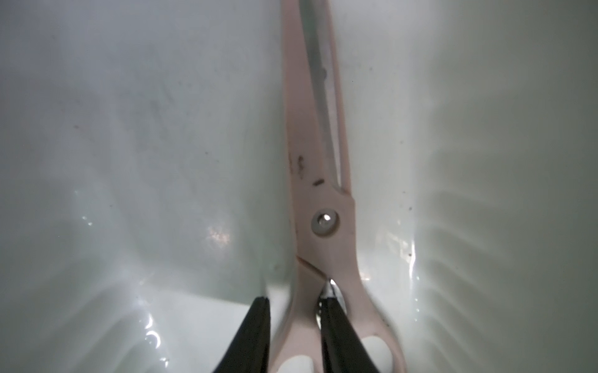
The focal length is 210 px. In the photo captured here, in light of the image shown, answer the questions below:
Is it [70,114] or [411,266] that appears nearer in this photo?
[70,114]

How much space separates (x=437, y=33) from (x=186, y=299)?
0.137 m

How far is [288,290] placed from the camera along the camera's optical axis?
0.314 ft

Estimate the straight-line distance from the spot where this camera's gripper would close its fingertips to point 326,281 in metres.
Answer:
0.020

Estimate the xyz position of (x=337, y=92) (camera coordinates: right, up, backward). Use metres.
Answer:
(0.015, 0.031, -0.073)

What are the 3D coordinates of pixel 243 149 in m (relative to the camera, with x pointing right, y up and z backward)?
(-0.019, 0.014, -0.078)

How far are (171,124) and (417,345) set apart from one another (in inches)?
6.11

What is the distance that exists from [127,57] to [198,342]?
0.386 ft

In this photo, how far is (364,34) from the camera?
2.71 inches

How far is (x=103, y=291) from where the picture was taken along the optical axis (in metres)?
0.087

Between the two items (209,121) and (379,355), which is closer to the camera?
(209,121)

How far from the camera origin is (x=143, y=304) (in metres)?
0.094

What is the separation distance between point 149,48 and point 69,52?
0.93 inches

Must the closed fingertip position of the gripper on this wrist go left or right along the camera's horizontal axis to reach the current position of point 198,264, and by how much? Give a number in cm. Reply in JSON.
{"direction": "left", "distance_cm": 4.2}

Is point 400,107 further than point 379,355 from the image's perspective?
No

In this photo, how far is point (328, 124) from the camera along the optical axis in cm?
7.6

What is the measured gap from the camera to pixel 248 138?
77 millimetres

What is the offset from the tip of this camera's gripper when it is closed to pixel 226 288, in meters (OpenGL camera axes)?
(-0.032, 0.007, -0.001)

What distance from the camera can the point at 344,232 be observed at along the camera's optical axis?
3.31 inches

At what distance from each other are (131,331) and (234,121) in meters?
0.102

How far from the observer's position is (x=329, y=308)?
0.276 feet

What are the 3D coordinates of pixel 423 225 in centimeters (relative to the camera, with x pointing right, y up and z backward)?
(5.7, -1.5, -9.3)

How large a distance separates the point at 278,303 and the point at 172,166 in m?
0.072

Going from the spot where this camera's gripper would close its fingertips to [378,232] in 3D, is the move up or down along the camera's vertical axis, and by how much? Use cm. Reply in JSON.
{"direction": "up", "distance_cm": 3.2}

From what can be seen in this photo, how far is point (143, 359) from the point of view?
100 millimetres
